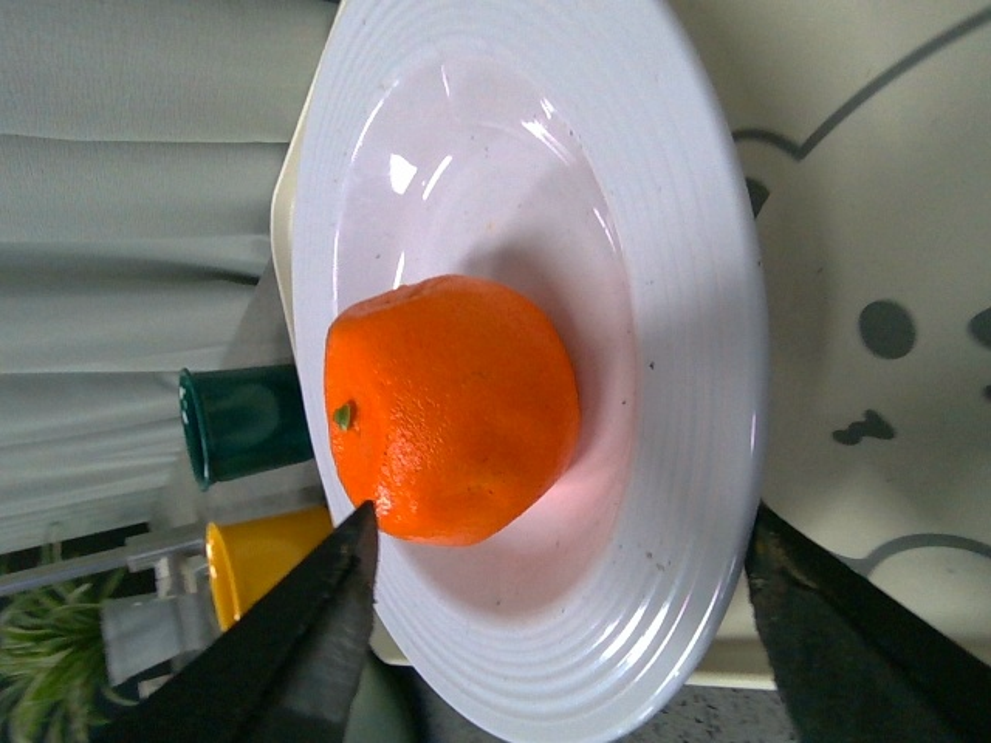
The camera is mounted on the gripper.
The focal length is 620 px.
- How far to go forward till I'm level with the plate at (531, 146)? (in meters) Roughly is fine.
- 0.10m
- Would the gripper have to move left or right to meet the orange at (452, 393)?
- left
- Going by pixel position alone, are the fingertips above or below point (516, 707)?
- above
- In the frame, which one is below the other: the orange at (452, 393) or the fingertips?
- the fingertips
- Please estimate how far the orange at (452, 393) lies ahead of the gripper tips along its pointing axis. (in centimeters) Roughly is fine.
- 4cm
